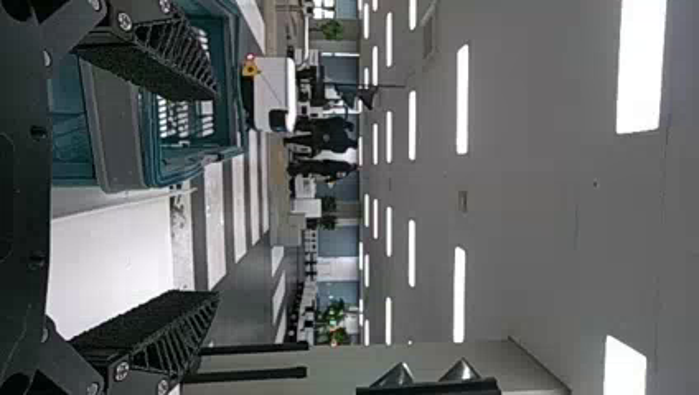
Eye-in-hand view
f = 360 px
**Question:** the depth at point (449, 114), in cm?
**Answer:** 476.7 cm.

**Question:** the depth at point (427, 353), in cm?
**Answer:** 297.5 cm.

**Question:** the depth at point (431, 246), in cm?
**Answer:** 563.5 cm.

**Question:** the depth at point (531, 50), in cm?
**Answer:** 287.1 cm.

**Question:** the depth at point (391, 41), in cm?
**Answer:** 827.9 cm.

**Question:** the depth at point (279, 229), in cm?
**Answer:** 677.2 cm.

